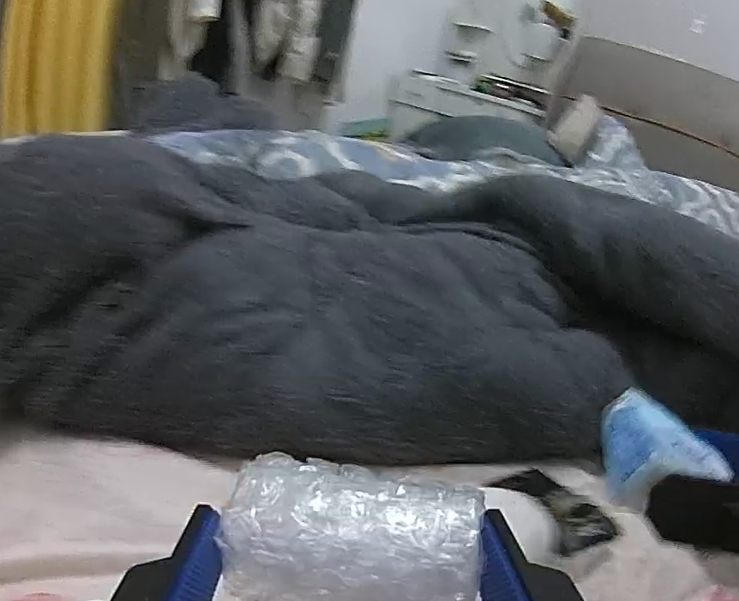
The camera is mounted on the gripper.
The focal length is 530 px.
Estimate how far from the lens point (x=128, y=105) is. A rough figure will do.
Around 1.7 m.
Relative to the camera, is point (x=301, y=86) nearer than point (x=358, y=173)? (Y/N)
N.
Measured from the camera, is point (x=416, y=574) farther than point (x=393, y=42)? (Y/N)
N.
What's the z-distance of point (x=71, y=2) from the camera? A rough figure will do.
Around 1.4 m.
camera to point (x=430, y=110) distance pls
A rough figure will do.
Around 2.3 m.
